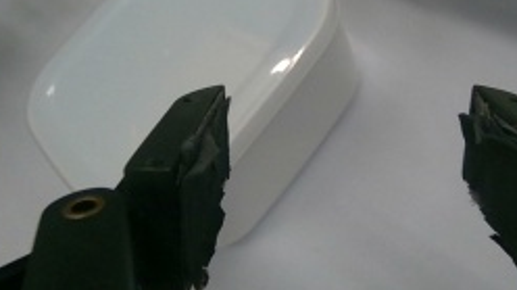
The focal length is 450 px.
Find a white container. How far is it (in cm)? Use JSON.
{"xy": [219, 15], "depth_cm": 18.5}
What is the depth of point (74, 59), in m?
0.202
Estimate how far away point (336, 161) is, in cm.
20.8
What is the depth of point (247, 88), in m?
0.162
